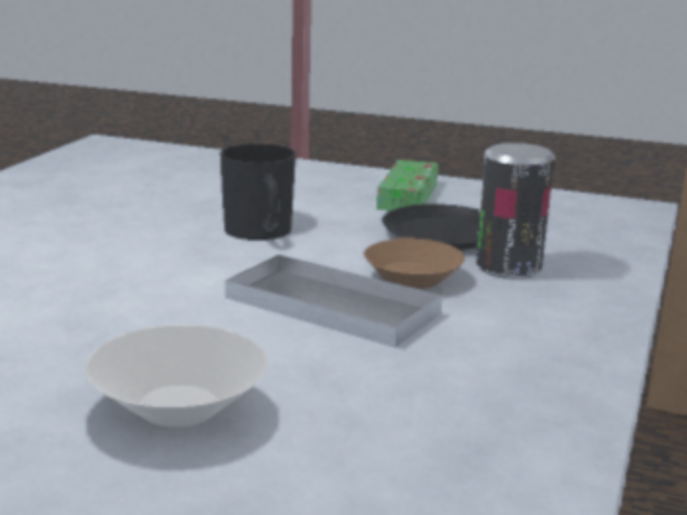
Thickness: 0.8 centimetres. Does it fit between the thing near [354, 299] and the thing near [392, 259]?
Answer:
Yes.
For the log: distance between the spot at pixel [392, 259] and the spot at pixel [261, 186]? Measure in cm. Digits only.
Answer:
16.2
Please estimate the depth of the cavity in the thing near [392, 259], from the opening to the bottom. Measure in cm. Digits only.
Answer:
1.8
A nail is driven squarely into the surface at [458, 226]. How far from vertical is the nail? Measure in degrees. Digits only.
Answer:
2
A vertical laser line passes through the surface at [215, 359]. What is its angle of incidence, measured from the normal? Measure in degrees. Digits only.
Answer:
44
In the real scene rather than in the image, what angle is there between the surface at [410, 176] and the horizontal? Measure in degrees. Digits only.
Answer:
0
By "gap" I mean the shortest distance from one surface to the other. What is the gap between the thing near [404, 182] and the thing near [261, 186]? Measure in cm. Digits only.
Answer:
11.8
